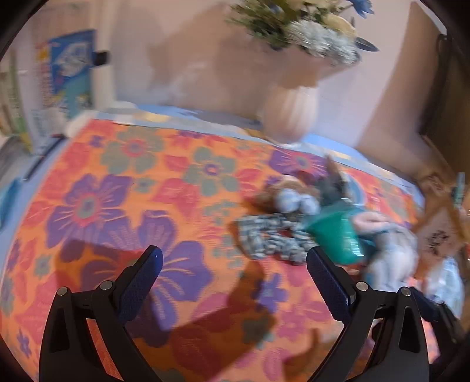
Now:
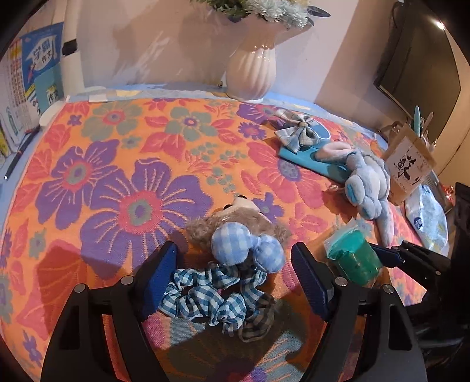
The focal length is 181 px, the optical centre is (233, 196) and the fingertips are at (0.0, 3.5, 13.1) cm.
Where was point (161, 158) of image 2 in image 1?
[170, 213]
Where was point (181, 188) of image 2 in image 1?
[183, 256]
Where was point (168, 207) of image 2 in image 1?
[165, 274]
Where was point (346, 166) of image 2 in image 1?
[373, 242]
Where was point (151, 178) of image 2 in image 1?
[156, 235]
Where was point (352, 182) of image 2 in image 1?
[373, 272]
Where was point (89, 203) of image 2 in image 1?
[92, 245]
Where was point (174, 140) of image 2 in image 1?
[189, 191]
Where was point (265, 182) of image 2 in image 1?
[277, 259]
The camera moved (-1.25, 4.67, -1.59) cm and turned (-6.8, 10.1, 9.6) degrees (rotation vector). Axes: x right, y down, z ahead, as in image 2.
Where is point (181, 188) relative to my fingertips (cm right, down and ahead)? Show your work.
In image 1: (183, 256)
Lens distortion: small
Without the rotation = (183, 256) rotated by (6.8, -10.1, -9.6) degrees = (159, 246)
Parallax in y = 246 − 188 = 58 px
Pixels from centre = 246 − 196 = 50 px
Depth = (focal length × move down − pixels from centre × move ahead) ÷ parallax = (181 × 4.67 − 50 × (-1.59)) ÷ 58 = (845.27 − (-79.5)) ÷ 58 = 924.77 ÷ 58 = 15.9 cm
Right of the camera = (x − centre x) × depth ÷ focal length = (181 − 233) × 15.9 ÷ 181 = -4.6 cm
Down from the camera = (y − centre y) × depth ÷ focal length = (188 − 196) × 15.9 ÷ 181 = -0.7 cm
From the fingertips = (right, down, depth) − fingertips = (-4.6, -0.7, 15.9) − (0.0, 3.5, 13.1) = (-4.6, -4.2, 2.8) cm
Is that point where the fingertips would close? no
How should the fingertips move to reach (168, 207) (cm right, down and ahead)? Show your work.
In image 1: (165, 274)
Lens distortion: too large to triangulate
Depth ≈ 13.7 cm
Right of the camera ≈ -5.2 cm
Down from the camera ≈ 0.9 cm
From the fingertips = (right, down, depth) − fingertips = (-5.2, 0.9, 13.7) − (0.0, 3.5, 13.1) = (-5.2, -2.6, 0.6) cm
Is that point where the fingertips would close? no
